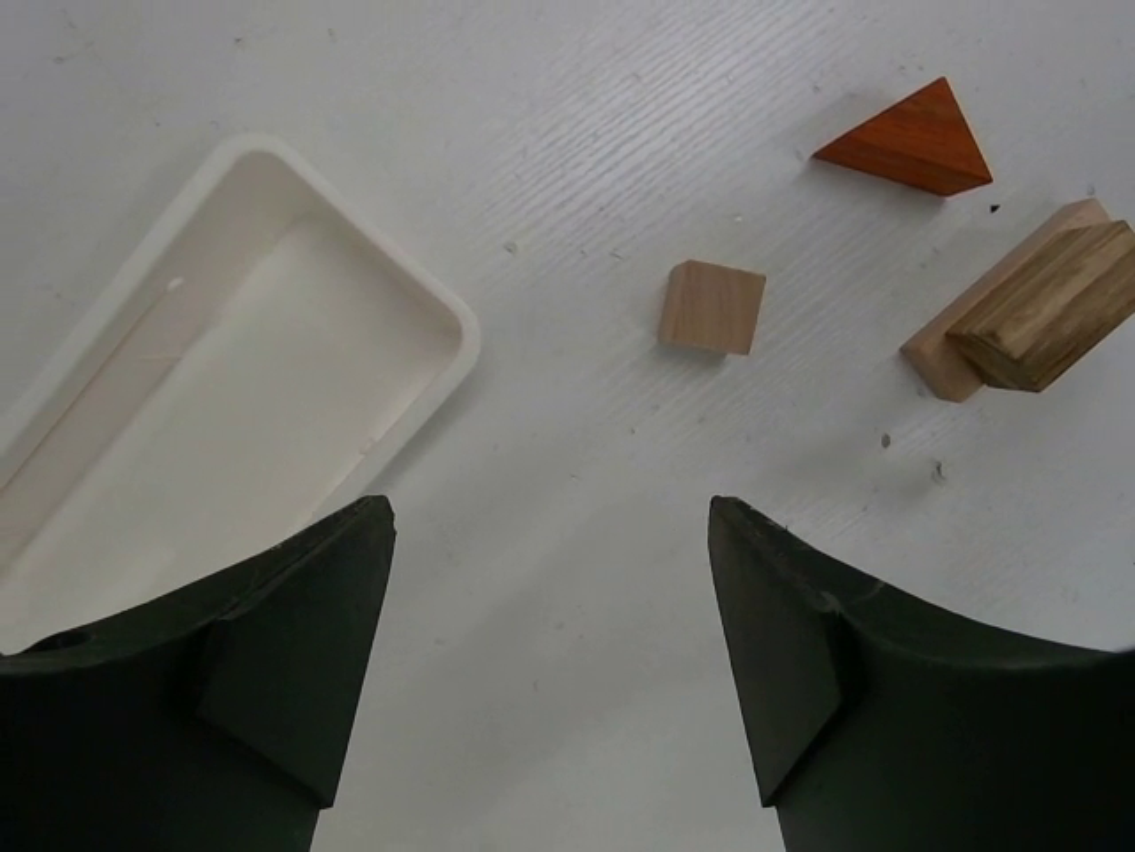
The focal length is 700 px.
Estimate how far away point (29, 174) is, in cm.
25.7
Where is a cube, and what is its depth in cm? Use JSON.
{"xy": [713, 307], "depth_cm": 24.9}
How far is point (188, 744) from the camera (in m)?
0.072
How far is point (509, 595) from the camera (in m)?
0.290
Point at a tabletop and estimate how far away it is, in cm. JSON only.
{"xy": [586, 107], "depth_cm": 26.4}
